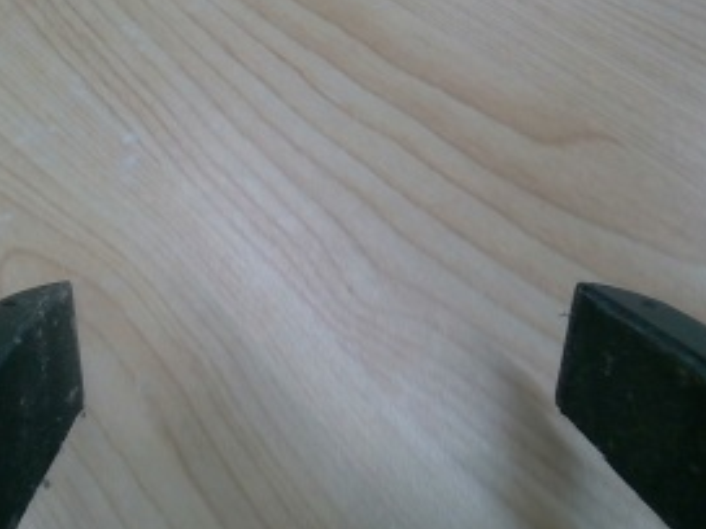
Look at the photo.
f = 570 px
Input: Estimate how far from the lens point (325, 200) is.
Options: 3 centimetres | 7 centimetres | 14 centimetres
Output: 14 centimetres
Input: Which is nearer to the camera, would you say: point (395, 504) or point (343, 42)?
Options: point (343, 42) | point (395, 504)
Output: point (395, 504)
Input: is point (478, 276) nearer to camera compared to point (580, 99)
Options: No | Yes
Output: Yes
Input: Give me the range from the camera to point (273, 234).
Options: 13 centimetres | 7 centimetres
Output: 13 centimetres
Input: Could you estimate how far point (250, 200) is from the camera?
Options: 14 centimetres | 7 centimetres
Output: 14 centimetres
